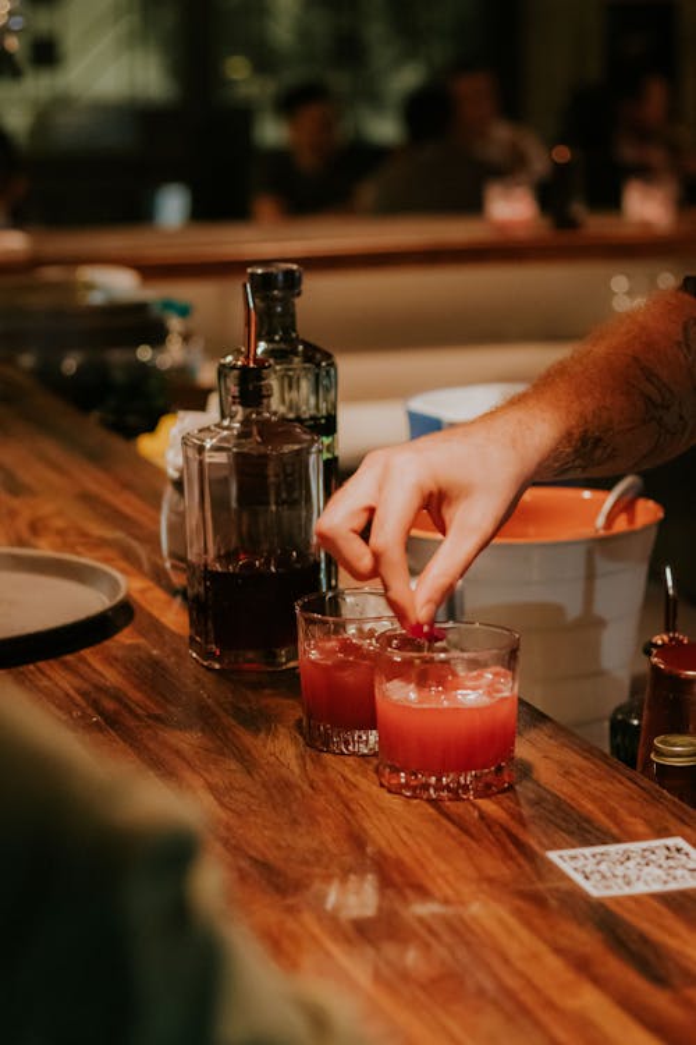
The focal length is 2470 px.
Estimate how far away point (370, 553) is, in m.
1.51
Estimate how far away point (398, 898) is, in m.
1.31
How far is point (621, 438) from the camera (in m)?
1.77
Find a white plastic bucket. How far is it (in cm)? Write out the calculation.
Location: (563, 598)
Endpoints: (529, 489), (607, 746)
Apparent size = √((607 - 529)² + (746 - 489)²) = 269 px
True size ≈ 18.7 cm
Depth = focal length · true size / apparent size = 2470 · 18.7 / 269 = 171.7 cm
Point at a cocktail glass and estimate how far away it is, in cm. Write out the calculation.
Location: (447, 711)
Endpoints: (437, 797), (457, 623)
Apparent size = √((457 - 437)² + (797 - 623)²) = 175 px
True size ≈ 10.2 cm
Depth = focal length · true size / apparent size = 2470 · 10.2 / 175 = 144.0 cm
